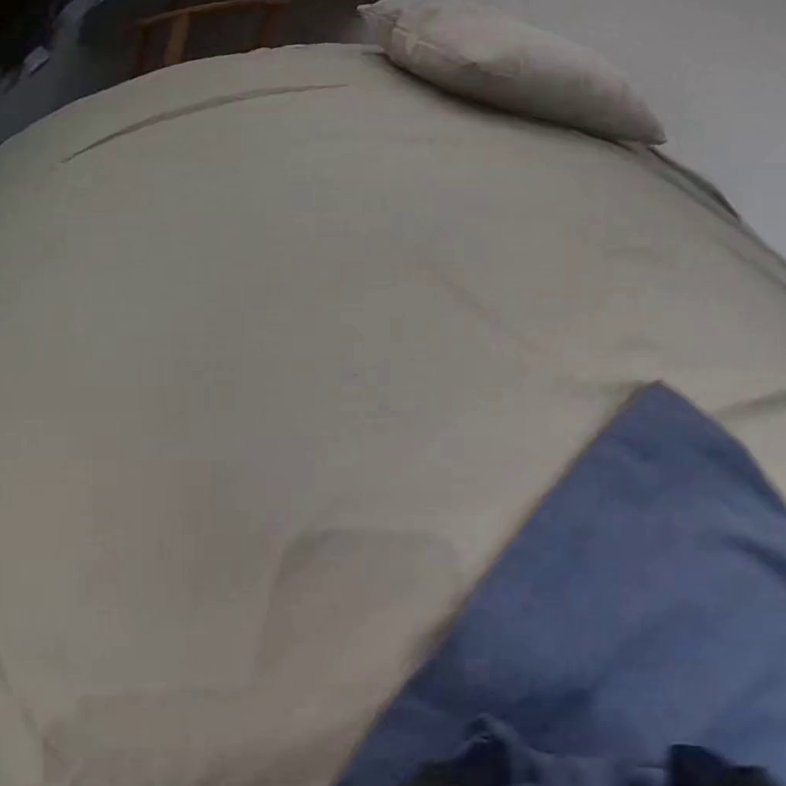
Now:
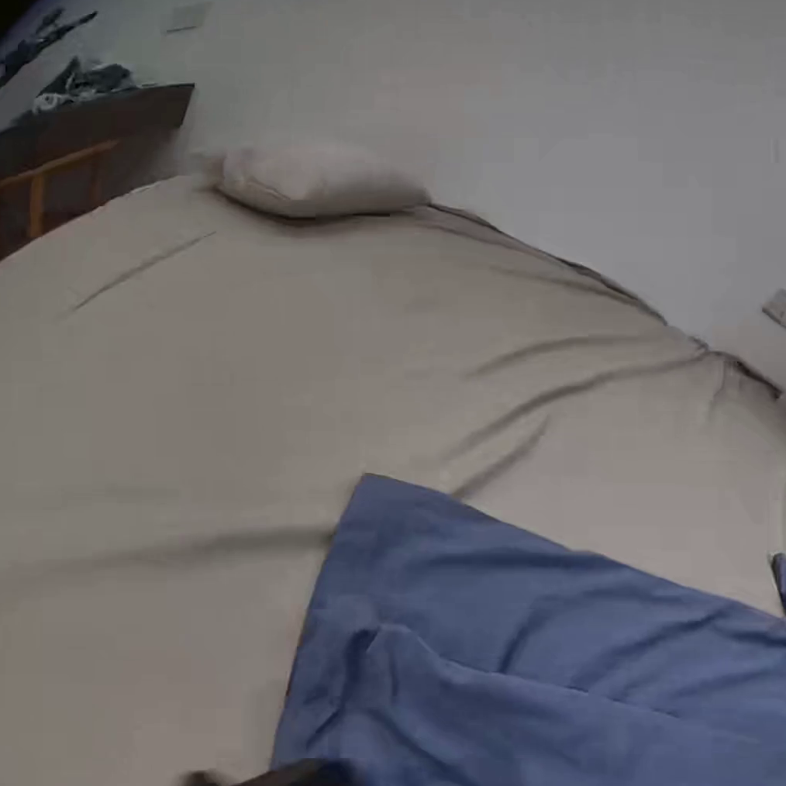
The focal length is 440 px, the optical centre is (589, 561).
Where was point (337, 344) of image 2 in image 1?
[445, 261]
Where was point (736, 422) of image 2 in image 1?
out of view
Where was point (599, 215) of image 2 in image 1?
out of view
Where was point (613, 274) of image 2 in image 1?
out of view
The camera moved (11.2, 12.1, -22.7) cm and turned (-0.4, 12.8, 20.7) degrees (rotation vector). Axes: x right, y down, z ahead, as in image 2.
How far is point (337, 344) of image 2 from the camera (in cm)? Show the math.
Same point in image 1: (445, 261)
Lens distortion: too large to triangulate
Depth by eye: about 37.0 cm
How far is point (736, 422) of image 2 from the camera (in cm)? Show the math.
Same point in image 1: out of view, so can't triangulate
Depth by eye: about 89.3 cm
